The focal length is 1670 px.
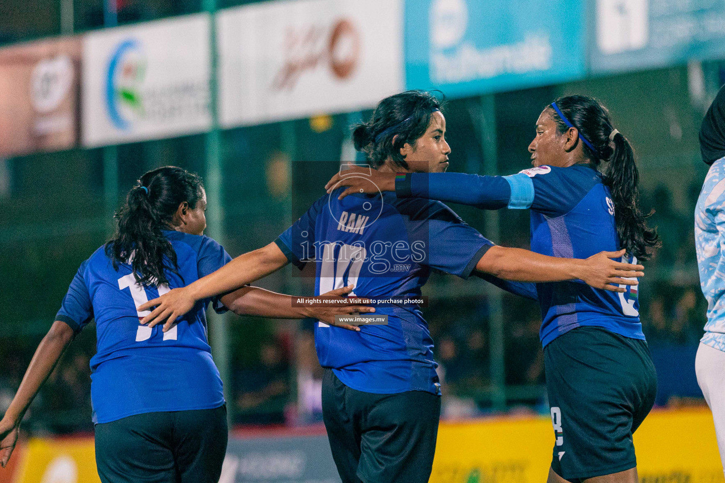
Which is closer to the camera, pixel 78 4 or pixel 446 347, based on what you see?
pixel 446 347

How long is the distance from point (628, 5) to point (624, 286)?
618 inches

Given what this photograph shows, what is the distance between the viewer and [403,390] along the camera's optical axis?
22.6 ft

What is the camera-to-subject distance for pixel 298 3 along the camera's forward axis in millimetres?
28158

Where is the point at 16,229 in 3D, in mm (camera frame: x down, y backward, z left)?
(-275, -38707, 8023)

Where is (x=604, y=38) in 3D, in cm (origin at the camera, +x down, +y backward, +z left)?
(-274, -2252, -325)

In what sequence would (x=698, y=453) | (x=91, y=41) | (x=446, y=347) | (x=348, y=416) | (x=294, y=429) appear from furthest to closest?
(x=91, y=41) > (x=446, y=347) > (x=294, y=429) > (x=698, y=453) > (x=348, y=416)

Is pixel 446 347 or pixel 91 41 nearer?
pixel 446 347

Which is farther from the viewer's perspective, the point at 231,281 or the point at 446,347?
the point at 446,347

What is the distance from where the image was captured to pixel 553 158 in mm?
7638

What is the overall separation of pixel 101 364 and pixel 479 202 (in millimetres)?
1936

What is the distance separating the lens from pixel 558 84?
24.4 m

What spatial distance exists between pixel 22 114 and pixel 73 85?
192 cm

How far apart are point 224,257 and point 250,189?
2939 cm

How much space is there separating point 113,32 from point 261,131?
15.0 ft

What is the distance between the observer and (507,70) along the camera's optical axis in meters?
24.4

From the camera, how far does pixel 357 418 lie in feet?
23.0

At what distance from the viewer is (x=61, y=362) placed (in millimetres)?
30209

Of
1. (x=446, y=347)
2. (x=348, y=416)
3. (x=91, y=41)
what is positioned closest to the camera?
(x=348, y=416)

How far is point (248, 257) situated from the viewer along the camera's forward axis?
25.3 feet

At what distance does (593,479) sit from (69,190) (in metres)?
33.6

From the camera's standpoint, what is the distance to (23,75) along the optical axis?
3302 cm

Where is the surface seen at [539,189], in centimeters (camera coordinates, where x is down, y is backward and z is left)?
(-22, -703, -75)
